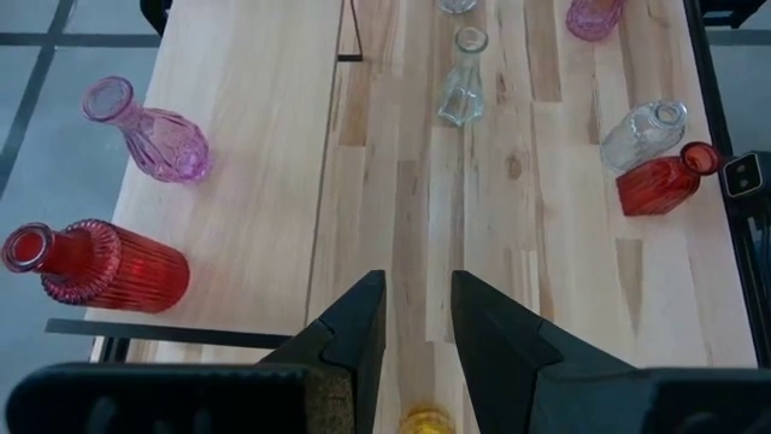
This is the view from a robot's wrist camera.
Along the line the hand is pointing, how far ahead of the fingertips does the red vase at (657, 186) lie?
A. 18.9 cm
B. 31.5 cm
B
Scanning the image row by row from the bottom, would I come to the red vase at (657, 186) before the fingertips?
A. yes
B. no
B
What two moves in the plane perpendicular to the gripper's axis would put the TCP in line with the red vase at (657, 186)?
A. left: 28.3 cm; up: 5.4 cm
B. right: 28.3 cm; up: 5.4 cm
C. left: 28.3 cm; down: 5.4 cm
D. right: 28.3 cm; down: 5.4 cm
D
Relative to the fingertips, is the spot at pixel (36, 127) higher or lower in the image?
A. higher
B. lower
A
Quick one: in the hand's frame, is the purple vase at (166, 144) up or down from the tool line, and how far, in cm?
Up: 0.6 cm
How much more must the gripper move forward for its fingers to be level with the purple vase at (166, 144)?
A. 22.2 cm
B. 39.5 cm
A
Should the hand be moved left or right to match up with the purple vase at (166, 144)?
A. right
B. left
B
